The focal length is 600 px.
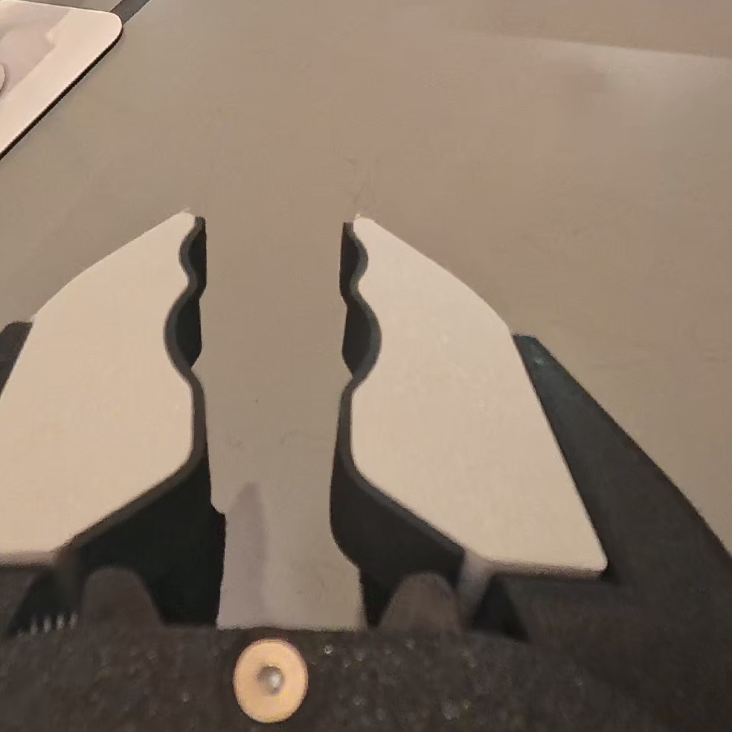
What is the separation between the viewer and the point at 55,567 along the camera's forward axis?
6.2 centimetres

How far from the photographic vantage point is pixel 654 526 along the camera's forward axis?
0.249 feet

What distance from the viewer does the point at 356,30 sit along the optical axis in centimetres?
33.3

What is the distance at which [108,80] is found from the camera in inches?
13.44

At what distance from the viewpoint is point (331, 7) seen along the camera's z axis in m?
0.347

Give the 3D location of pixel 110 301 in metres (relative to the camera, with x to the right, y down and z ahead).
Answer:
(-0.042, -0.011, 0.092)

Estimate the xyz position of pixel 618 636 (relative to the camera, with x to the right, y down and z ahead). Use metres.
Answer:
(0.023, 0.024, 0.066)

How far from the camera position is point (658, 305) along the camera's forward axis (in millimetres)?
235

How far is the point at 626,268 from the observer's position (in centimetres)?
24.3

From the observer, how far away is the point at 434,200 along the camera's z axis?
268 millimetres

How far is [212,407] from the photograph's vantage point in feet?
0.767

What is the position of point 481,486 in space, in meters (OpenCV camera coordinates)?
(0.013, 0.013, 0.076)
